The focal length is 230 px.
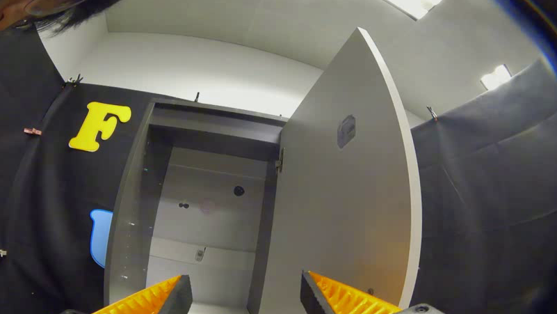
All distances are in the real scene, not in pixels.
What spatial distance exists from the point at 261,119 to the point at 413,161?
0.465 metres

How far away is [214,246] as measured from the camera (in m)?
0.666

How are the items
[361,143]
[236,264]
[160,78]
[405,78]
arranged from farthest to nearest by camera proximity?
[405,78] → [160,78] → [236,264] → [361,143]

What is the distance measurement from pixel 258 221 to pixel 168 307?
68.6 centimetres

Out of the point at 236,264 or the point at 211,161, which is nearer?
the point at 236,264

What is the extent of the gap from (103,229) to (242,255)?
1.882 ft

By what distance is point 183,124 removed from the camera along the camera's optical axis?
515mm

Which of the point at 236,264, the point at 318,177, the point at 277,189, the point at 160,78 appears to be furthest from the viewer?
the point at 160,78

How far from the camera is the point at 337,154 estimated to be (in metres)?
0.280

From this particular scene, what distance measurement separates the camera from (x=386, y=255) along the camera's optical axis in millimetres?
150

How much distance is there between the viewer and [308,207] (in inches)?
12.89

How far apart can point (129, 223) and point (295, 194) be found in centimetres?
39.4

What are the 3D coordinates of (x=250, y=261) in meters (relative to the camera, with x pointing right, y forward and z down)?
(-0.085, 0.681, 0.404)

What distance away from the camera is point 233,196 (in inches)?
30.08

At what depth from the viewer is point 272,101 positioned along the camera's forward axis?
151.4 cm

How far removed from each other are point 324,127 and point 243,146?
14.68 inches

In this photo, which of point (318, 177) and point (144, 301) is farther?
point (318, 177)

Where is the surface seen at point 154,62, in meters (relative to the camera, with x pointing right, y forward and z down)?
(-0.808, 1.230, -0.766)

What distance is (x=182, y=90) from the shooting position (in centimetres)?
123.3

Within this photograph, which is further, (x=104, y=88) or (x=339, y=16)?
(x=339, y=16)

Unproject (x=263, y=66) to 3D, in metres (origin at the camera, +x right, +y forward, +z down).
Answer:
(-0.093, 1.677, -0.835)

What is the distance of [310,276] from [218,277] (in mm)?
643

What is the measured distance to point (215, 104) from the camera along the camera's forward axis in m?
1.296
